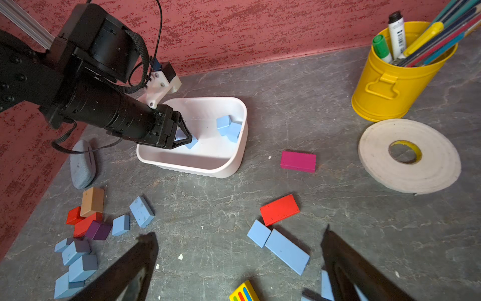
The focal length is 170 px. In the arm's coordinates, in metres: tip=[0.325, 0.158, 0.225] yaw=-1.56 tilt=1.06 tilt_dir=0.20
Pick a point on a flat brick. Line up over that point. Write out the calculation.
Flat brick: pixel (286, 251)
Spot straight below the gripper: (278, 255)
Error right in the image: about 0.011 m
Error up in the image: about 0.005 m
Image right, in the arm's axes = (cos(yaw), sin(yaw)) = (cos(-1.56), sin(-1.56)) = (0.011, -1.000)
Image up, in the arm's axes = (-sin(yaw), cos(yaw)) = (1.000, 0.011)
Move = error right * image right + error up * image up = 0.011 * (0.011, -1.000) + 0.005 * (1.000, 0.011) = (0.005, -0.011) m
Goal = tip + move = (0.325, 0.158) + (0.005, -0.011) = (0.330, 0.147) m
Length of the move = sqrt(0.005^2 + (-0.011)^2) = 0.012 m
Already lined up (within 0.02 m)? 0.012 < 0.02, so yes
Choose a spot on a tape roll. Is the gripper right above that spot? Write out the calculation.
Tape roll: pixel (408, 156)
Spot straight below the gripper: (278, 255)
Error right in the image: about 0.223 m
Error up in the image: about 0.131 m
Image right, in the arm's axes = (cos(yaw), sin(yaw)) = (cos(-1.56), sin(-1.56)) = (0.011, -1.000)
Image up, in the arm's axes = (-sin(yaw), cos(yaw)) = (1.000, 0.011)
Move = error right * image right + error up * image up = 0.223 * (0.011, -1.000) + 0.131 * (1.000, 0.011) = (0.133, -0.222) m
Goal = tip + move = (0.325, 0.158) + (0.133, -0.222) = (0.458, -0.064) m
Length of the move = sqrt(0.133^2 + (-0.222)^2) = 0.259 m
Lined up (within 0.02 m)? 0.259 >= 0.02, so no
